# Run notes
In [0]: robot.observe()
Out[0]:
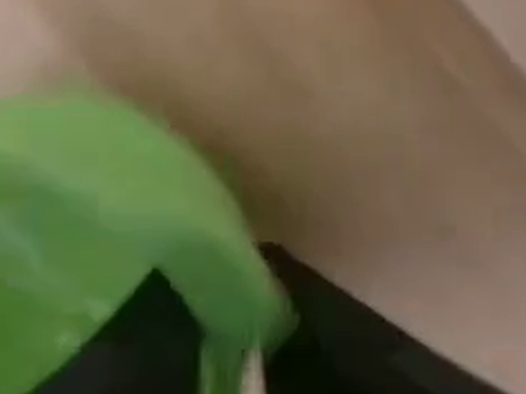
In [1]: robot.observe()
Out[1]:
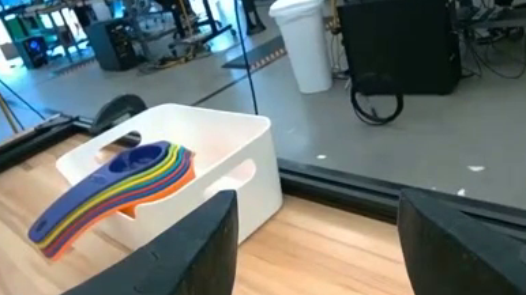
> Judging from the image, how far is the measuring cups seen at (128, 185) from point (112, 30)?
4655 mm
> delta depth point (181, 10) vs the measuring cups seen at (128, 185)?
4117 mm
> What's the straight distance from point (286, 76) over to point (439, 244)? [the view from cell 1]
3339 mm
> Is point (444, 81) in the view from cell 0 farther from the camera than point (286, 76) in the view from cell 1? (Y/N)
N
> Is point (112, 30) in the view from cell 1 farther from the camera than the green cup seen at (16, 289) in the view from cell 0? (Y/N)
Y
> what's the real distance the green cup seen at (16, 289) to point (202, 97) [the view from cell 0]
42 mm
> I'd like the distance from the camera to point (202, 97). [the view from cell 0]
107 mm
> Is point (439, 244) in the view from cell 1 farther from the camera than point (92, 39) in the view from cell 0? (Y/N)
N
